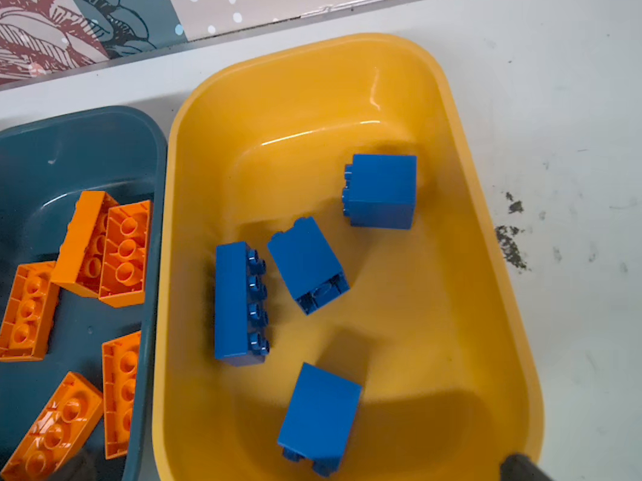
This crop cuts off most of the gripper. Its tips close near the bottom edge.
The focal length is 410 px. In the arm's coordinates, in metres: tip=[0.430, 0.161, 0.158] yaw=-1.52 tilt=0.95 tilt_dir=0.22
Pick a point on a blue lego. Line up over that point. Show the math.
Blue lego: pixel (309, 267)
Spot straight below the gripper: (355, 464)
Error right in the picture: about -0.015 m
Error up in the picture: about 0.093 m
Picture right, in the arm's axes = (cos(yaw), sin(yaw)) = (cos(-1.52), sin(-1.52)) = (0.051, -0.999)
Picture up, in the arm's axes = (-sin(yaw), cos(yaw)) = (0.999, 0.051)
Move = error right * picture right + error up * picture up = -0.015 * (0.051, -0.999) + 0.093 * (0.999, 0.051) = (0.092, 0.020) m
Goal = tip + move = (0.430, 0.161) + (0.092, 0.020) = (0.522, 0.181) m
Length of the move = sqrt(0.092^2 + 0.020^2) = 0.094 m
Lined up before moving (within 0.02 m)? 0.094 >= 0.02, so no
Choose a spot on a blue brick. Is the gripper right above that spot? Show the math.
Blue brick: pixel (241, 291)
Spot straight below the gripper: (355, 464)
Error right in the picture: about -0.055 m
Error up in the picture: about 0.083 m
Picture right, in the arm's axes = (cos(yaw), sin(yaw)) = (cos(-1.52), sin(-1.52)) = (0.051, -0.999)
Picture up, in the arm's axes = (-sin(yaw), cos(yaw)) = (0.999, 0.051)
Move = error right * picture right + error up * picture up = -0.055 * (0.051, -0.999) + 0.083 * (0.999, 0.051) = (0.080, 0.059) m
Goal = tip + move = (0.430, 0.161) + (0.080, 0.059) = (0.510, 0.220) m
Length of the move = sqrt(0.080^2 + 0.059^2) = 0.099 m
Lined up (within 0.02 m)? 0.099 >= 0.02, so no
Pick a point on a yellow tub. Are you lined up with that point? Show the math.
Yellow tub: pixel (422, 334)
Spot straight below the gripper: (355, 464)
Error right in the picture: about 0.043 m
Error up in the picture: about 0.062 m
Picture right, in the arm's axes = (cos(yaw), sin(yaw)) = (cos(-1.52), sin(-1.52)) = (0.051, -0.999)
Picture up, in the arm's axes = (-sin(yaw), cos(yaw)) = (0.999, 0.051)
Move = error right * picture right + error up * picture up = 0.043 * (0.051, -0.999) + 0.062 * (0.999, 0.051) = (0.064, -0.040) m
Goal = tip + move = (0.430, 0.161) + (0.064, -0.040) = (0.494, 0.121) m
Length of the move = sqrt(0.064^2 + (-0.040)^2) = 0.075 m
Lined up (within 0.02 m)? 0.075 >= 0.02, so no
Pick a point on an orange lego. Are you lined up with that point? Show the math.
Orange lego: pixel (67, 420)
Spot straight below the gripper: (355, 464)
Error right in the picture: about -0.169 m
Error up in the picture: about 0.024 m
Picture right, in the arm's axes = (cos(yaw), sin(yaw)) = (cos(-1.52), sin(-1.52)) = (0.051, -0.999)
Picture up, in the arm's axes = (-sin(yaw), cos(yaw)) = (0.999, 0.051)
Move = error right * picture right + error up * picture up = -0.169 * (0.051, -0.999) + 0.024 * (0.999, 0.051) = (0.015, 0.170) m
Goal = tip + move = (0.430, 0.161) + (0.015, 0.170) = (0.445, 0.331) m
Length of the move = sqrt(0.015^2 + 0.170^2) = 0.171 m
Lined up (within 0.02 m)? 0.171 >= 0.02, so no
